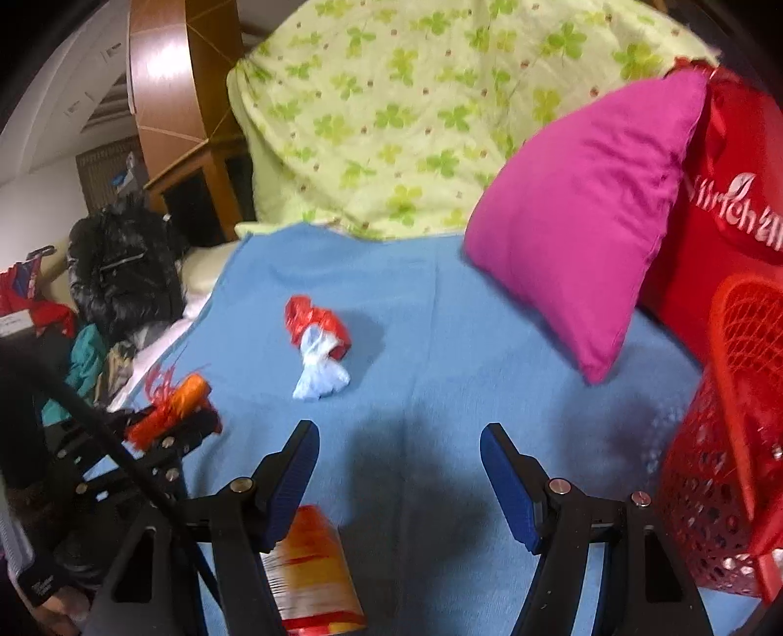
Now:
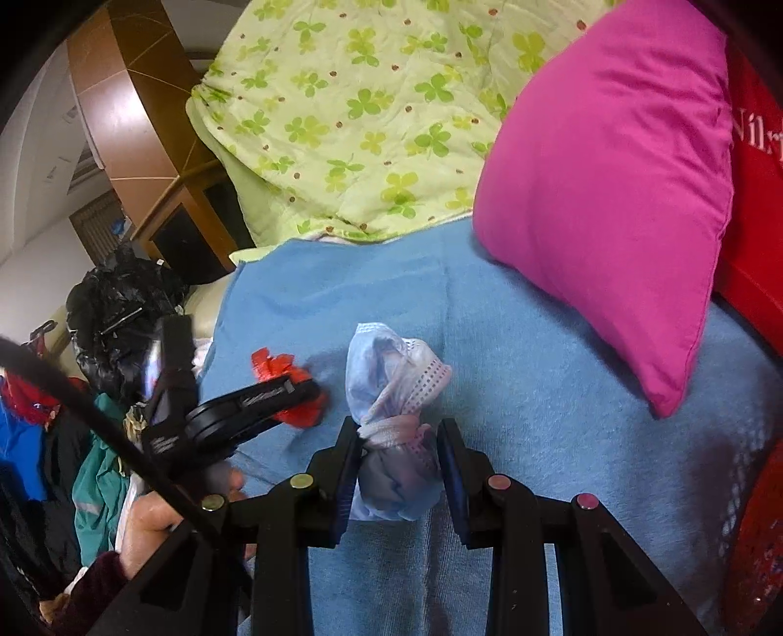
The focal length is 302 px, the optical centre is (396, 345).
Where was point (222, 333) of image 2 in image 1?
[221, 292]
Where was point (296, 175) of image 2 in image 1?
[316, 166]
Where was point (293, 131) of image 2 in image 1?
[321, 126]
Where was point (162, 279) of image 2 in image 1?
[167, 233]
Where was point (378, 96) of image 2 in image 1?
[404, 113]
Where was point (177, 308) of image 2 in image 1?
[176, 264]
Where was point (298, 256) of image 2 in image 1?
[305, 238]
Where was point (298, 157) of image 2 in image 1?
[320, 151]
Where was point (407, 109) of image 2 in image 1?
[427, 131]
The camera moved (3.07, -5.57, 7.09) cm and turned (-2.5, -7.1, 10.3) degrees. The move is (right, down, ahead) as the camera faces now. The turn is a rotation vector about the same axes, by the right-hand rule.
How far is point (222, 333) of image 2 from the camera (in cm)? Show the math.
In image 1: (221, 292)
Lens distortion: too large to triangulate
Estimated depth ≈ 56.6 cm
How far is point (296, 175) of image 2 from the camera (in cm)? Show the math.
In image 1: (316, 166)
Lens distortion: too large to triangulate
Estimated depth ≈ 67.1 cm
